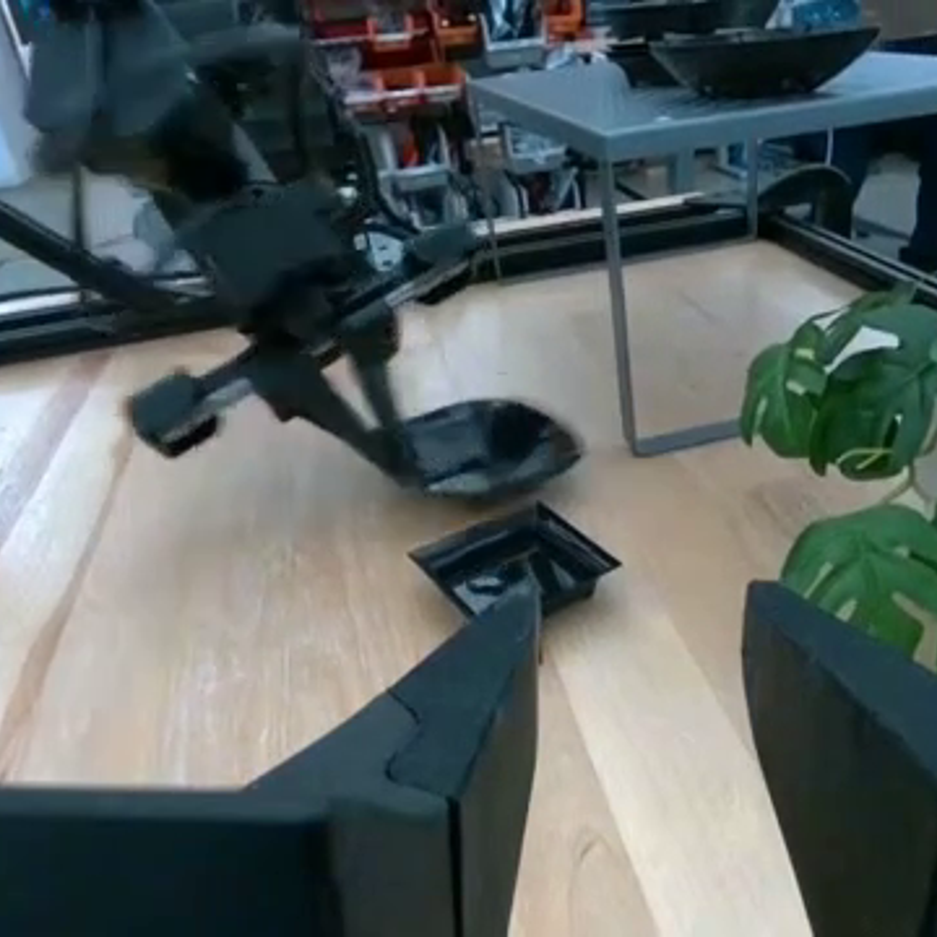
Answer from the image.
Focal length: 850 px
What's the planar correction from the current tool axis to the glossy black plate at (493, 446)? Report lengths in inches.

Go 1.6 in left and 2.9 in down.

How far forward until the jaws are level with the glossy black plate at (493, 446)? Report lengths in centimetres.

29.0 cm ahead.

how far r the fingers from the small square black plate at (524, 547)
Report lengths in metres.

approx 0.241 m

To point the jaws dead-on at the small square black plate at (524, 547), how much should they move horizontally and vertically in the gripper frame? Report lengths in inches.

It's 0.9 in left and 3.8 in down.

